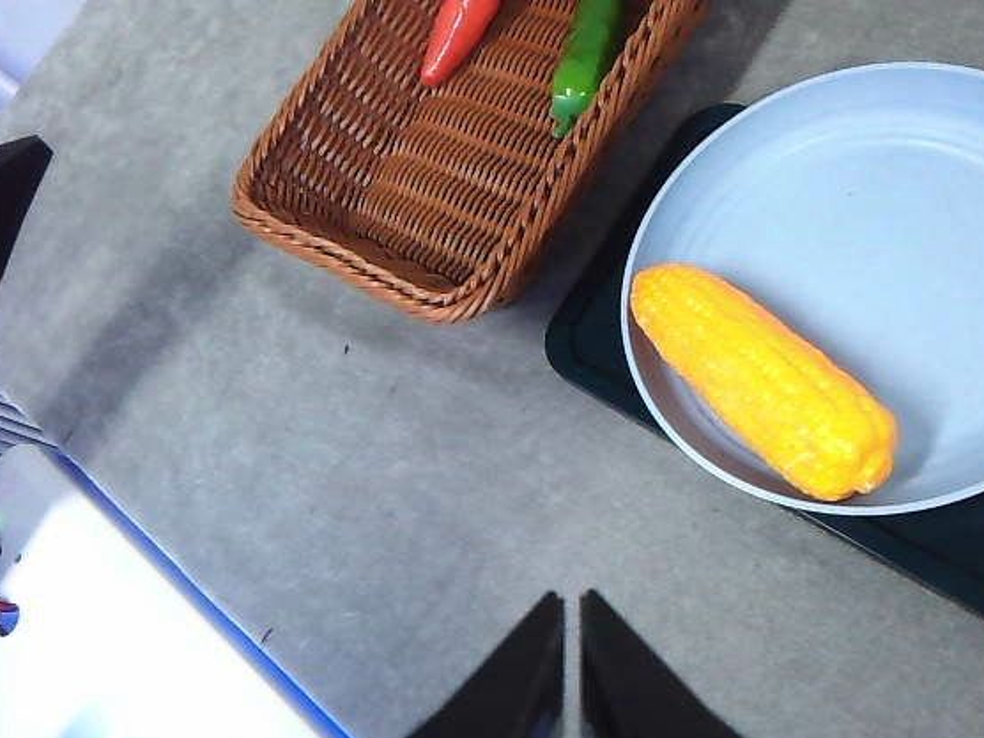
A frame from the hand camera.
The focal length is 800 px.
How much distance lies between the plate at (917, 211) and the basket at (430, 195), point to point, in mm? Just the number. 257
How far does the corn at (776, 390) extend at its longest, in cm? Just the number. 13.3
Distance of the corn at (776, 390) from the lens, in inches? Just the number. 12.0
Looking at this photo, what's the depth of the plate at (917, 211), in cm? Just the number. 34.6
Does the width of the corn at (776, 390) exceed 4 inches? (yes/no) No.
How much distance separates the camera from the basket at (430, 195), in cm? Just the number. 45.6
